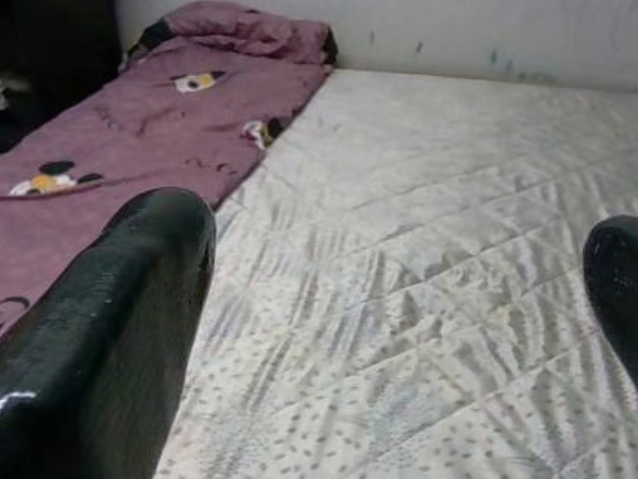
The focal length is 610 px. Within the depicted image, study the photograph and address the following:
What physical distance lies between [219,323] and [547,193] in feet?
1.793

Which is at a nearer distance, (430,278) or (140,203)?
(140,203)

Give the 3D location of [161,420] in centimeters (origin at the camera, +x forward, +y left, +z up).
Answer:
(8.7, 2.1, -2.4)

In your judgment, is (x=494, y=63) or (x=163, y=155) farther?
(x=494, y=63)

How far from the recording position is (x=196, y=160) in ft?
3.177

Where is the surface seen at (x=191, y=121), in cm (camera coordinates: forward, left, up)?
(109.5, 22.7, 21.1)

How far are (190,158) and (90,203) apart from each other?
0.176m

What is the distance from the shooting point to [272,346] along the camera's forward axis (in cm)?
63.9

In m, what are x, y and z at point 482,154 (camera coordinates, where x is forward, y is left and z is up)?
(1.040, -0.286, 0.149)

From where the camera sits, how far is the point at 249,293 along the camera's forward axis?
28.12 inches

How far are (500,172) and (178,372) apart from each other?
95.4 cm

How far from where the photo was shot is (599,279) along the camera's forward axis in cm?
9.6

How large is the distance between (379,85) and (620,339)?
1312mm

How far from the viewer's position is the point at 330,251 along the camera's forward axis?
2.580ft

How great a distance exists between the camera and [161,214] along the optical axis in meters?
0.092

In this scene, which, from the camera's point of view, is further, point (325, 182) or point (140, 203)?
point (325, 182)

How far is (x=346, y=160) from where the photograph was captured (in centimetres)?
101.5

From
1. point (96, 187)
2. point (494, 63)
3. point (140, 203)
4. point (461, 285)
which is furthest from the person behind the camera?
point (494, 63)

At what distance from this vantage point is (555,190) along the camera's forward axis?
926 millimetres

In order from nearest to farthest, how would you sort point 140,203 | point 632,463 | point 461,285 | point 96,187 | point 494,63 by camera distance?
1. point 140,203
2. point 632,463
3. point 461,285
4. point 96,187
5. point 494,63

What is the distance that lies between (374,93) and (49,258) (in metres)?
0.783

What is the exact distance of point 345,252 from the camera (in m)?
0.783

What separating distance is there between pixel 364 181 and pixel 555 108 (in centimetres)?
55.5
